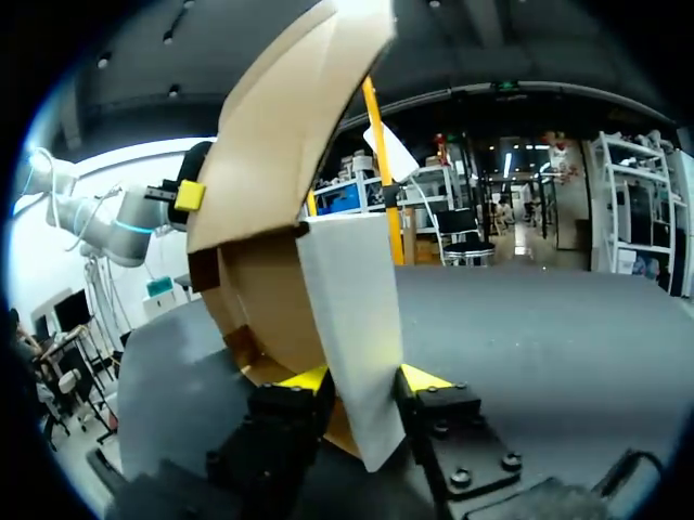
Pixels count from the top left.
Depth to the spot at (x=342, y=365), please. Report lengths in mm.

Estimated at 76 mm.

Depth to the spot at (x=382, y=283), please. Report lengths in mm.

Estimated at 87 mm.

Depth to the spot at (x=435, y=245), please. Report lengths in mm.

Estimated at 2519 mm.

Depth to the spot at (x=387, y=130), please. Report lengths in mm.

Estimated at 696 mm.

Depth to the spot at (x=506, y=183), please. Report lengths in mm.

Estimated at 3690 mm.

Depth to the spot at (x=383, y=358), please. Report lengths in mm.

Estimated at 92 mm.

